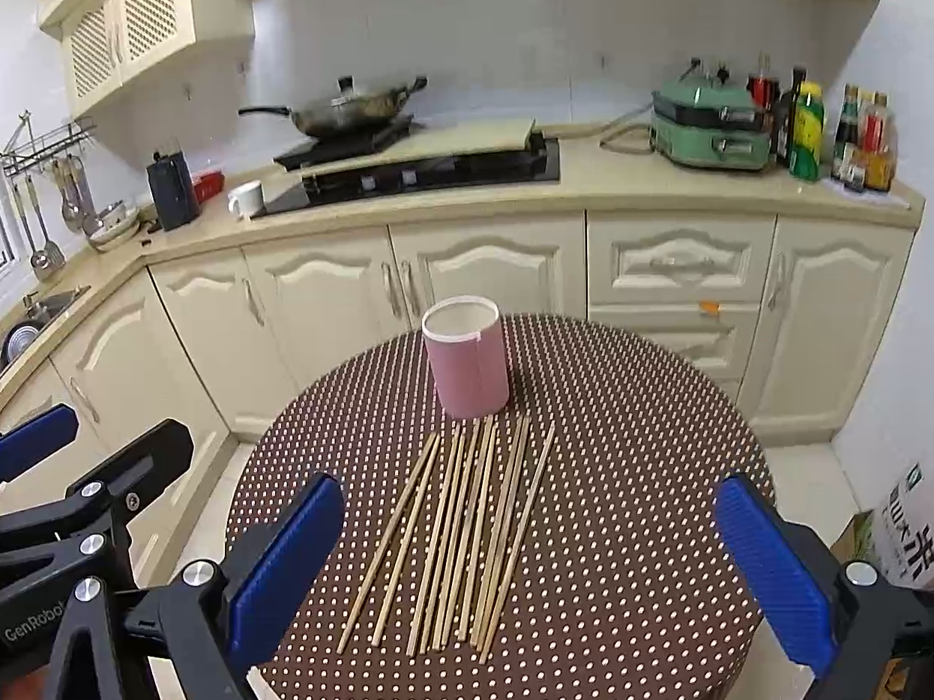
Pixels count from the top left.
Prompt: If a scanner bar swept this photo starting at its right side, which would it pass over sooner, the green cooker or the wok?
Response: The green cooker.

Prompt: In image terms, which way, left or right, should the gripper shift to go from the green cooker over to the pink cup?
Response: Left.

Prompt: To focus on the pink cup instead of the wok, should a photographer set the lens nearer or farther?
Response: Nearer.

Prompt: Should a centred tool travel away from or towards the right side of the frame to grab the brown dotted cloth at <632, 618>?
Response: Towards.

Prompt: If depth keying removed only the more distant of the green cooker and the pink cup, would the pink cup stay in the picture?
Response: Yes.

